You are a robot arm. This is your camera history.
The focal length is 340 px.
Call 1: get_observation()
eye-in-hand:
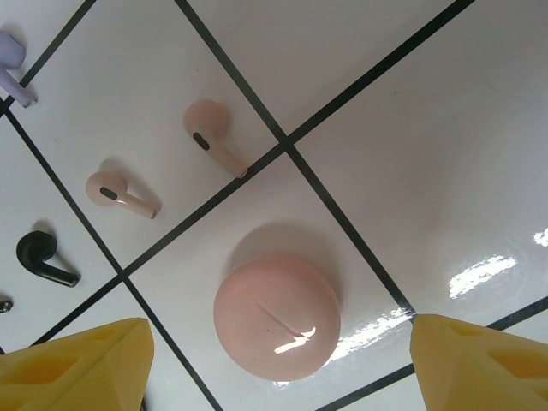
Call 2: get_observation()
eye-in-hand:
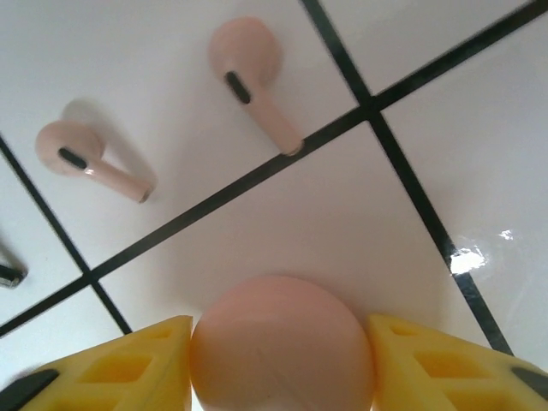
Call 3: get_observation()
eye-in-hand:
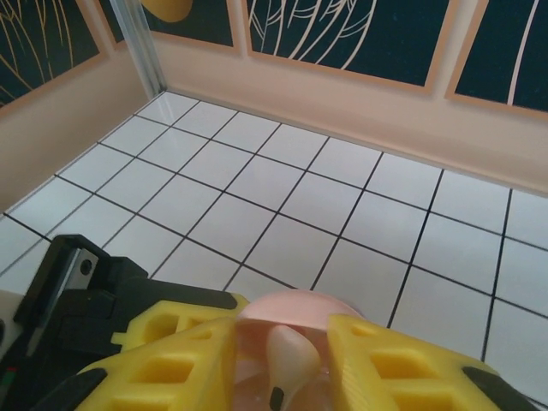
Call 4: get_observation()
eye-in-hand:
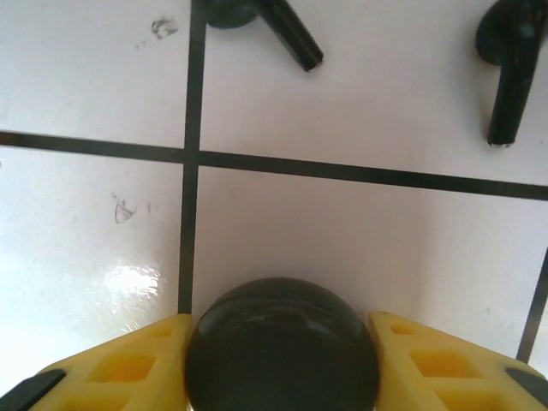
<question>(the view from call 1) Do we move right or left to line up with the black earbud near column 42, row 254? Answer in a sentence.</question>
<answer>To bring the tool in line with the black earbud near column 42, row 254, nudge it left.</answer>
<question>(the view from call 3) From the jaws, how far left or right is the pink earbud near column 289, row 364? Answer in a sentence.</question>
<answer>The lateral offset of the pink earbud near column 289, row 364 from the gripper fingertips is 2 mm to the right.</answer>
